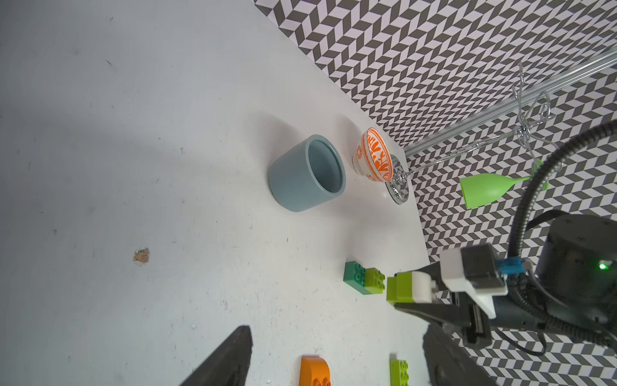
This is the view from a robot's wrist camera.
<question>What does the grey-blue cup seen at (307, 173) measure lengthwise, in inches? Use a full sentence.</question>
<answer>The physical length of the grey-blue cup seen at (307, 173) comes to roughly 4.0 in.</answer>
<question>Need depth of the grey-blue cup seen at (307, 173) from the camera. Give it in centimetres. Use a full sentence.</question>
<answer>Along the camera's viewing axis, the grey-blue cup seen at (307, 173) is 24.4 cm out.</answer>
